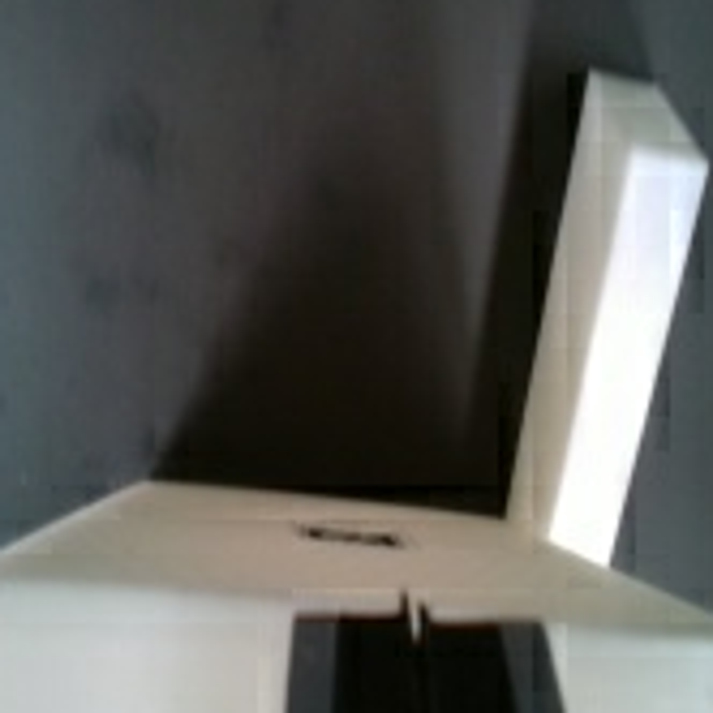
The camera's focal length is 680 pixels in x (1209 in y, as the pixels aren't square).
Input: Could you estimate how far the narrow white panel seen at (620, 285) is from the camera?
Output: 6.9 inches
Input: Check whether the distance from the camera to point (311, 225) exceeds 11 inches.
Output: no
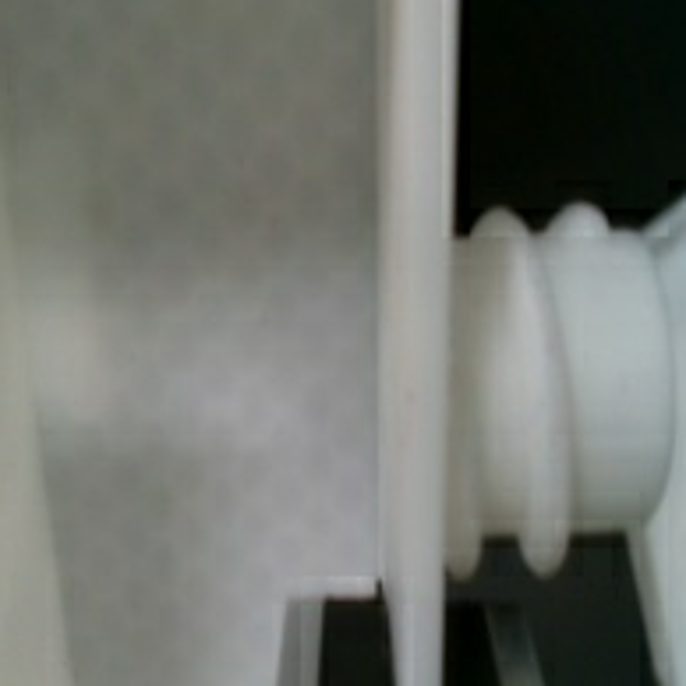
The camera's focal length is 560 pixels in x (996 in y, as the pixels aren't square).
Input: Could you estimate how far point (655, 37) is from the camera?
Output: 3.4 inches
Input: Check whether the distance from the camera to point (68, 362) exceeds 9 inches.
Output: no
